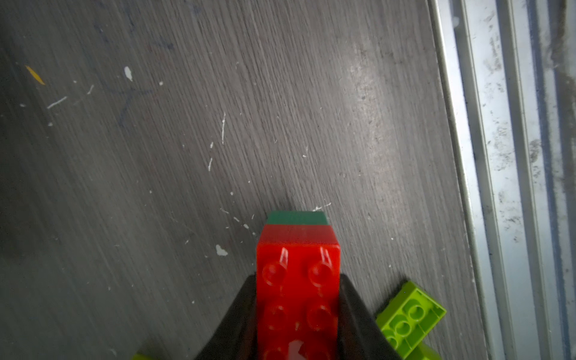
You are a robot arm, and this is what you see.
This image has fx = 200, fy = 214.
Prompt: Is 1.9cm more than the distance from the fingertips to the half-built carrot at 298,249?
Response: no

